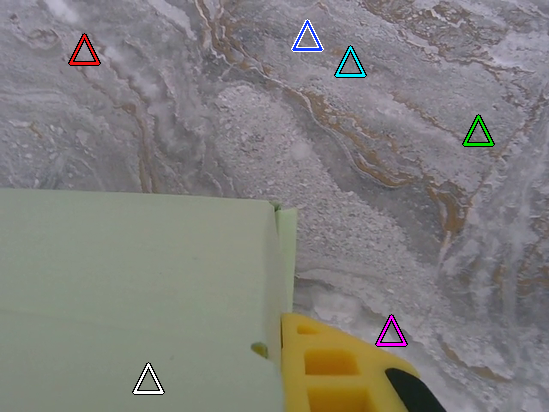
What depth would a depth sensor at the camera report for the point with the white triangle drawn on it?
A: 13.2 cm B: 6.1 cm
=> B
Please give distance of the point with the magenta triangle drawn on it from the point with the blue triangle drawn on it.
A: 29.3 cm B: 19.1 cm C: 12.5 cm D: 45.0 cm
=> B
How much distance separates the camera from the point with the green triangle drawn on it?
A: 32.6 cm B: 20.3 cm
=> B
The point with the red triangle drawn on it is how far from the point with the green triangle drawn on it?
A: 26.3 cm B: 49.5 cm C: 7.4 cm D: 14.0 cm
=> A
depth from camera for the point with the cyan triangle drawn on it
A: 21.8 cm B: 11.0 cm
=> A
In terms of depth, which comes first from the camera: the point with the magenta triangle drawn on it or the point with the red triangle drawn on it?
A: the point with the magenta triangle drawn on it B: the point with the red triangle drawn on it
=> A
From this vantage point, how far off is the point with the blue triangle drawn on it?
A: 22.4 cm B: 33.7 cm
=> A
